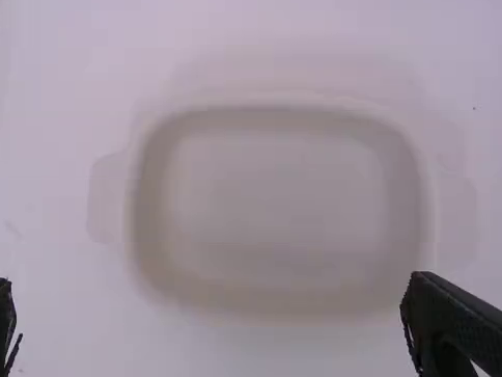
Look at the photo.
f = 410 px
the white shallow rounded-rectangular plastic dish at (282, 206) width, estimated: 0.213 m
